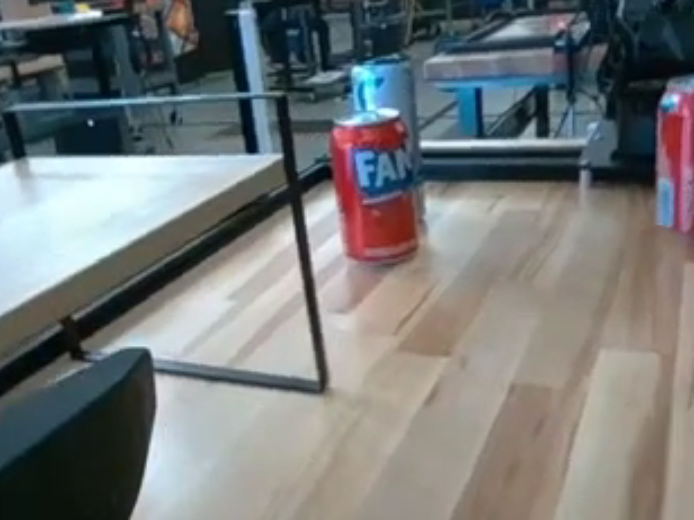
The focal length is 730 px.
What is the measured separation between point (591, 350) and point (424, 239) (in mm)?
245

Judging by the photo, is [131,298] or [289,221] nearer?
[131,298]

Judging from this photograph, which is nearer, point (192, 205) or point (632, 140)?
point (192, 205)

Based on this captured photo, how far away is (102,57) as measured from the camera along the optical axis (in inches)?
181.22

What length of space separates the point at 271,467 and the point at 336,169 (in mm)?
286

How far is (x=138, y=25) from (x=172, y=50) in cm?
26.2

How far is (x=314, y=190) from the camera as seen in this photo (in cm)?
85.7

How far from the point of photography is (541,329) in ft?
1.57

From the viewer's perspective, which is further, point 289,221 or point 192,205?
point 289,221

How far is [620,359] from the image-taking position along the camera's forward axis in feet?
1.43

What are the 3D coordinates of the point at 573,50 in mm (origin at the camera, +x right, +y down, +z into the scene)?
(552, -510, 1756)

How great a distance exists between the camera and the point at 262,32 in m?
4.64

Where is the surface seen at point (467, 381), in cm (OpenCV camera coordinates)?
(7.2, 7.2, 43.3)

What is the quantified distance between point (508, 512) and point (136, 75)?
494.0 cm

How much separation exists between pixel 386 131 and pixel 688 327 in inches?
10.43

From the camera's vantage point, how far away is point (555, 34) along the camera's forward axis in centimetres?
191.1

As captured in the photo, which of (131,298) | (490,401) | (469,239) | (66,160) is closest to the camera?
(490,401)

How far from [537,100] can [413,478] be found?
1757mm

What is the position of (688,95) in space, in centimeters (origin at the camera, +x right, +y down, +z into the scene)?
(26.1, -12.6, 54.7)

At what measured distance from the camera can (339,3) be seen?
4746 mm

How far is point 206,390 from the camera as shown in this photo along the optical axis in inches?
18.32

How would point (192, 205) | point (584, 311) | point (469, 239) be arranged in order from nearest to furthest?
point (192, 205) → point (584, 311) → point (469, 239)

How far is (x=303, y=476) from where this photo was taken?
0.37m
